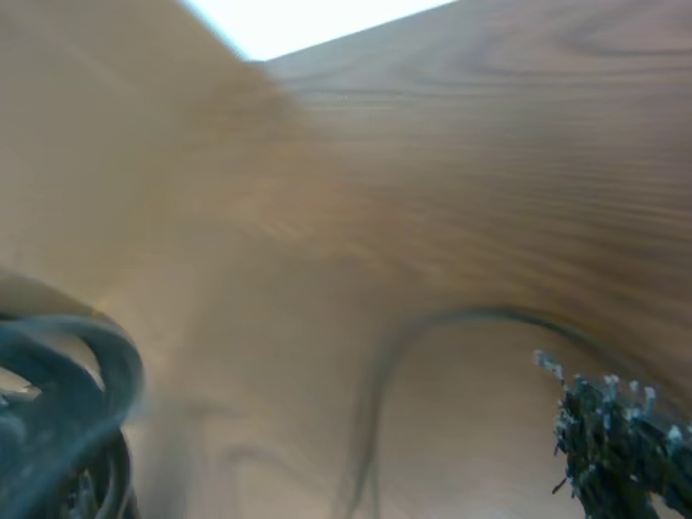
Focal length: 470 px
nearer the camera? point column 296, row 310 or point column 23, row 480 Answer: point column 23, row 480
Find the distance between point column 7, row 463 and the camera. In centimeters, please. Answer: Close to 6.9 cm.
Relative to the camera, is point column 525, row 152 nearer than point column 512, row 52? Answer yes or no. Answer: yes
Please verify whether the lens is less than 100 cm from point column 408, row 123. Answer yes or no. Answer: yes
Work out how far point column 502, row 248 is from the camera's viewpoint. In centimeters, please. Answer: Maybe 34.8 cm.
